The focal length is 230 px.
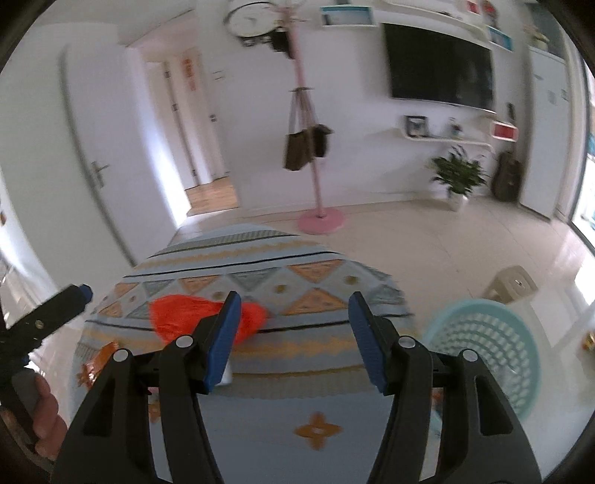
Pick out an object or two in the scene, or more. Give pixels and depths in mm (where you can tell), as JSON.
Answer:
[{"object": "patterned rug", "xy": [260, 268], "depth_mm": 357}, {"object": "pale blue lattice waste basket", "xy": [483, 354]}, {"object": "orange wrapper", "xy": [99, 363]}]

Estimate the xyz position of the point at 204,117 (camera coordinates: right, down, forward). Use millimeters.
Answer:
(-1302, -1758, 2692)

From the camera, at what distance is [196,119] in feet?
8.772

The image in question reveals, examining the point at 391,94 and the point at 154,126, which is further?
the point at 154,126

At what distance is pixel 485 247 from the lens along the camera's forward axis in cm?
120.0

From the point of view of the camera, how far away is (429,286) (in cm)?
109.5

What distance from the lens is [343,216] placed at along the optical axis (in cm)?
174.7

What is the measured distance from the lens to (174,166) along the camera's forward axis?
2.168 meters

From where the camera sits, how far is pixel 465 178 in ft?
4.513

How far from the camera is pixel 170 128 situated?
8.198 ft

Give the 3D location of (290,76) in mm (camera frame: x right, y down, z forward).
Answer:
(-46, -1154, 1291)

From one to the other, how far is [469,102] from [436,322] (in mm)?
1928

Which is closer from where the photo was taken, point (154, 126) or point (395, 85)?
point (395, 85)

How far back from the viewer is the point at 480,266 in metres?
1.100

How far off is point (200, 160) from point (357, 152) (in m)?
2.324

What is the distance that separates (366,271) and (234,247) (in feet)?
0.775

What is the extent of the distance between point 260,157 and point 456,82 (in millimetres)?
1713

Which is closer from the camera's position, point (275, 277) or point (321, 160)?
point (275, 277)
